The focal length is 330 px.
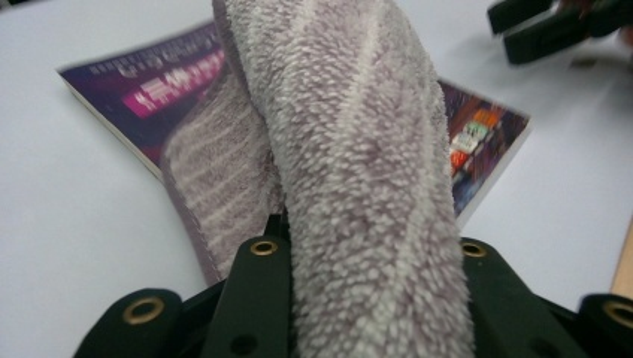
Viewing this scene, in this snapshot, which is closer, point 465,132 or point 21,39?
point 465,132

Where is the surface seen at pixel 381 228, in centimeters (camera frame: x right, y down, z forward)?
(1.3, 1.0, 6.3)

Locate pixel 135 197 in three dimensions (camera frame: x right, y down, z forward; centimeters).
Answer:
(-9.8, 1.0, 17.4)

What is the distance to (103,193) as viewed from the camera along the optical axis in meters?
0.176

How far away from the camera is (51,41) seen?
282 mm

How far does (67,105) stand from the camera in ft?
0.737

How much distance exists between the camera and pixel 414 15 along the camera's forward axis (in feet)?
1.038

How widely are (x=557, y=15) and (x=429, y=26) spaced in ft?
0.407

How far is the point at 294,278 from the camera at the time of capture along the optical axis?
0.069 metres

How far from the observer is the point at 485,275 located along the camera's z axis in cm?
7.0

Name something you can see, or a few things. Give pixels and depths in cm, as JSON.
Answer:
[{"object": "cloth", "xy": [351, 163], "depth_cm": 7.1}, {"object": "booklet cover", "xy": [141, 90], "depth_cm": 22.0}]

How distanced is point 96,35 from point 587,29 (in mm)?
374

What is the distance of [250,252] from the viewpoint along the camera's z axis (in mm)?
77

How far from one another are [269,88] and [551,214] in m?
0.164

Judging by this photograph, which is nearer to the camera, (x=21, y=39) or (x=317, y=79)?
(x=317, y=79)

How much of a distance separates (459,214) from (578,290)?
59 mm

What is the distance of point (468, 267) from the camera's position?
72mm

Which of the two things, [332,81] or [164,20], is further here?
[164,20]
